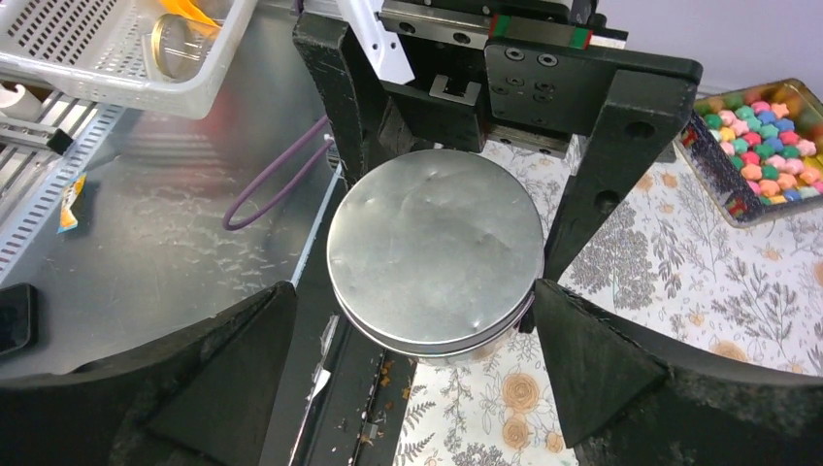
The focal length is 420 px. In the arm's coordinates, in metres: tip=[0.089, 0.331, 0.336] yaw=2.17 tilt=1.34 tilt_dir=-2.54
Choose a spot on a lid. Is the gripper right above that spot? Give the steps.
Lid: pixel (436, 251)
Spot straight below the gripper: (413, 289)
Offset right in the picture ≈ 0.009 m
Offset up in the picture ≈ 0.015 m
Picture right, in the arm's axes = (cos(yaw), sin(yaw)) = (cos(2.17), sin(2.17)) = (-0.564, 0.826)
Picture up, in the arm's axes = (-sin(yaw), cos(yaw)) = (-0.826, -0.564)
Move = offset right * picture right + offset up * picture up = 0.009 * (-0.564, 0.826) + 0.015 * (-0.826, -0.564) = (-0.017, -0.001) m
Target = tip + move = (0.089, 0.331) + (-0.017, -0.001) = (0.072, 0.330) m
Length of the move = sqrt((-0.017)^2 + (-0.001)^2) = 0.017 m
Lined up (within 0.02 m)? 0.017 < 0.02, so yes
